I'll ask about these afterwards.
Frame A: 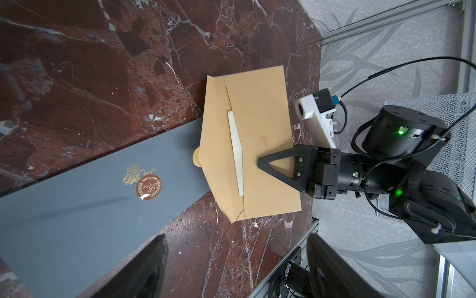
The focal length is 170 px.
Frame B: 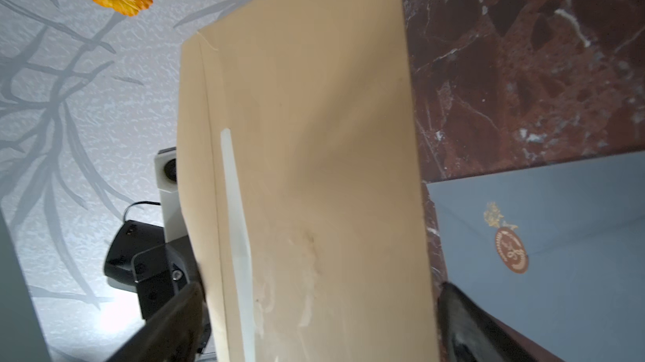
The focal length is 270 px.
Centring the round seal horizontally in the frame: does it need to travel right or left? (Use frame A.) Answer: right
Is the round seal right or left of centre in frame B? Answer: right
